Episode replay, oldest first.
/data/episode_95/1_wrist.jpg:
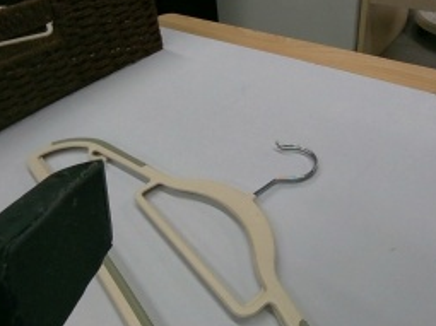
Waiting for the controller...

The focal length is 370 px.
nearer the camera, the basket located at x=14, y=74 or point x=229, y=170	point x=229, y=170
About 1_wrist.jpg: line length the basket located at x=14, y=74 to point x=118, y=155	168 mm
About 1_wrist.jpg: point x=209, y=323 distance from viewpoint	240 mm
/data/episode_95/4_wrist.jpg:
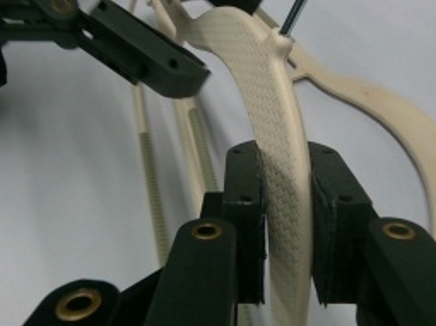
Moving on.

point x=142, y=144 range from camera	234 mm
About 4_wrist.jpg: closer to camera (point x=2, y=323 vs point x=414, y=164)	point x=414, y=164
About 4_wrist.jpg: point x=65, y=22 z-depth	109 mm
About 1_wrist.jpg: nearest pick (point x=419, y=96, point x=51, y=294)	point x=51, y=294
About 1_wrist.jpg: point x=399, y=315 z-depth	223 mm
